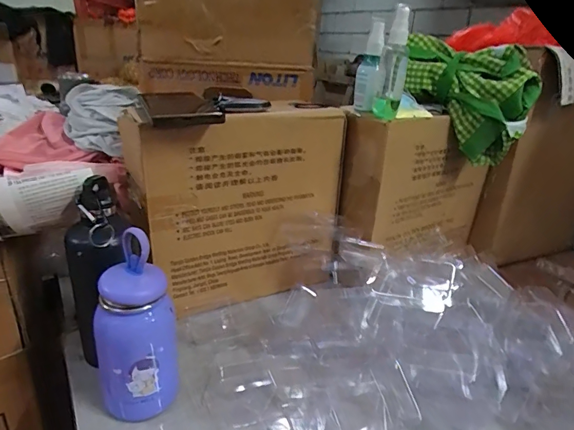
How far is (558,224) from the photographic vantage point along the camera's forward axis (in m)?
0.82

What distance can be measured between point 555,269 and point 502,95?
1.249 ft

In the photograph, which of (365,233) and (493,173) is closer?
(365,233)

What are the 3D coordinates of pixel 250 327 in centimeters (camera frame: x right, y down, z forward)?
(-4.8, 14.9, 53.4)

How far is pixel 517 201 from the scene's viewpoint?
731mm

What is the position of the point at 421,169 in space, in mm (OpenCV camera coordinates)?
(201, -68, 599)

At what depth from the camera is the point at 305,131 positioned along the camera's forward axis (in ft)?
1.80

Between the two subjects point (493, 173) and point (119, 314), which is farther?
point (493, 173)

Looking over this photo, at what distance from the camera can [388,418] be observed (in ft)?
1.35

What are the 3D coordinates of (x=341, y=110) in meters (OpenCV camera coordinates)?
(0.077, -0.148, 0.566)

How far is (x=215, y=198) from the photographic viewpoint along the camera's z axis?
20.56 inches

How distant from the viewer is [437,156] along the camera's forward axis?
0.61 metres

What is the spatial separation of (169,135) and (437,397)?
408 millimetres

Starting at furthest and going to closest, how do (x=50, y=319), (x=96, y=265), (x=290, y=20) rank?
(x=50, y=319), (x=290, y=20), (x=96, y=265)

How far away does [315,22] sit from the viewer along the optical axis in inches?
28.75

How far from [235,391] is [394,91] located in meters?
0.44

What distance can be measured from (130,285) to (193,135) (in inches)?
7.57

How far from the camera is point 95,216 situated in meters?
0.42

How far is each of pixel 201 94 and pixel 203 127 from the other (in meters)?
0.28

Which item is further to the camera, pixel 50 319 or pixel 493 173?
pixel 50 319

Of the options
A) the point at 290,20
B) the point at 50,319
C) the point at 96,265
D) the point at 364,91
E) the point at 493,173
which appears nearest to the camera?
the point at 96,265

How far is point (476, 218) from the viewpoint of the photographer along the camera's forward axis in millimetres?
747

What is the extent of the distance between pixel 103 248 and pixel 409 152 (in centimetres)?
41.3
